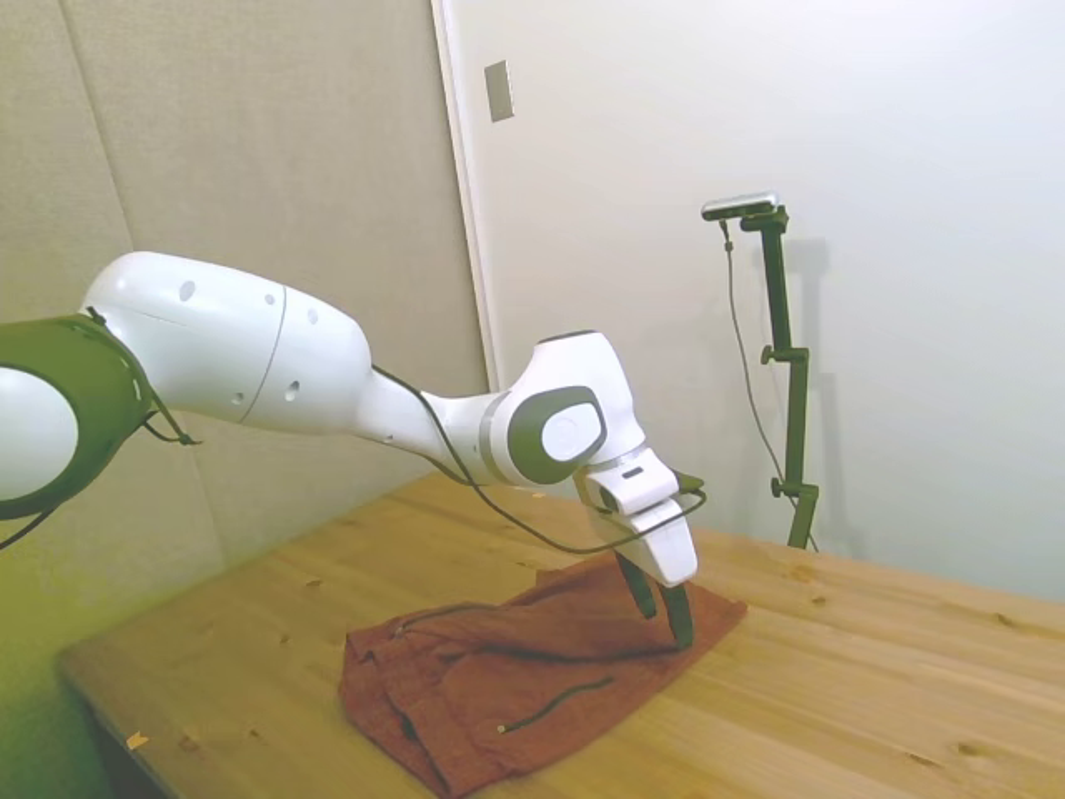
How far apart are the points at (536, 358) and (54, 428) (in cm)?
39.6
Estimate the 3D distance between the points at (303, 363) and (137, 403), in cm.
10.3
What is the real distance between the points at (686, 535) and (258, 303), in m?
0.419
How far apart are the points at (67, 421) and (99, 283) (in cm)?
11.5
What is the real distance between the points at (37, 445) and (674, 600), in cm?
54.5
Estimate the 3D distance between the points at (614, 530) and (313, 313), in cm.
40.7
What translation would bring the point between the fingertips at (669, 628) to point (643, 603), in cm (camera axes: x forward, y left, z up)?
3.4, 2.4, 1.7
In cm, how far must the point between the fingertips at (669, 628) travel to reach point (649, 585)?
5.4
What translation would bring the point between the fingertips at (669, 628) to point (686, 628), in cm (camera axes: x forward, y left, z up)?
-5.3, -0.6, 1.8
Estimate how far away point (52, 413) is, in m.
0.340
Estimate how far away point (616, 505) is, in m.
0.625
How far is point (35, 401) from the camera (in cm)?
33.5
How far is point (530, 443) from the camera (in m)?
0.578
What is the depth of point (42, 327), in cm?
36.2
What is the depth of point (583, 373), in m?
0.632
